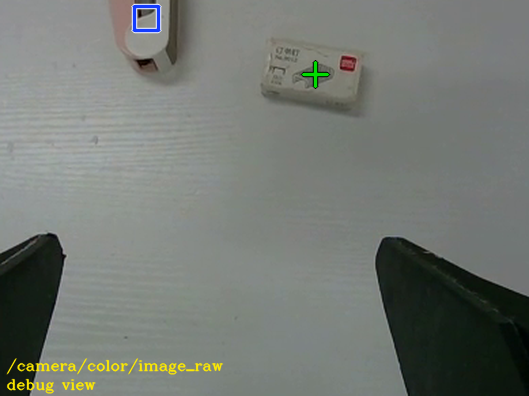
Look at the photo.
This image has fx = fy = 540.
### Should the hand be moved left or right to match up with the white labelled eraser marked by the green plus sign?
Right.

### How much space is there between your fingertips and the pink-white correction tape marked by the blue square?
19.3 cm.

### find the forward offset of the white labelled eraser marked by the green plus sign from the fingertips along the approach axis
15.6 cm.

